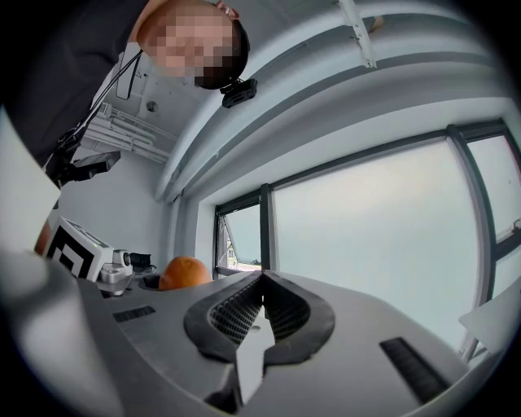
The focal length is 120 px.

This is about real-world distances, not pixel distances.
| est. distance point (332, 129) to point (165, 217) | 2.634 m. |
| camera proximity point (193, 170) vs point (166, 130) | Point (193, 170). |
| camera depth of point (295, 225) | 0.976 m. |
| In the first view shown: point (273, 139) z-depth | 0.830 m. |
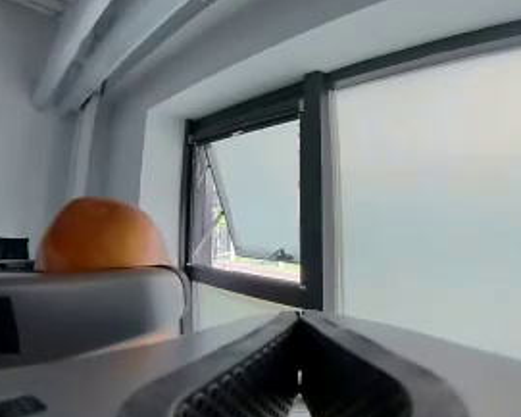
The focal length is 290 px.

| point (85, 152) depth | 1.809 m. |
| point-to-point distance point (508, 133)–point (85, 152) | 2.233 m. |
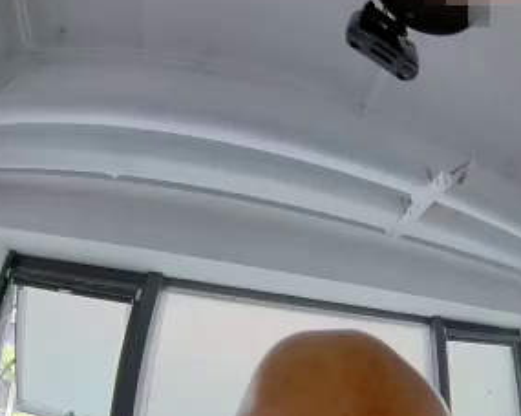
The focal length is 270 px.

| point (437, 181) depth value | 0.873 m. |
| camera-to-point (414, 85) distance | 1.650 m. |
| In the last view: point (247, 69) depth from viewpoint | 1.865 m. |
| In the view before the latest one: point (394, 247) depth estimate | 0.932 m. |
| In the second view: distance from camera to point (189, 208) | 1.644 m. |
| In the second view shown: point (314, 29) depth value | 0.750 m. |
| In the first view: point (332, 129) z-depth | 0.554 m. |
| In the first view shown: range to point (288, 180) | 1.027 m. |
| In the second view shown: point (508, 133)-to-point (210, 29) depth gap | 0.443 m. |
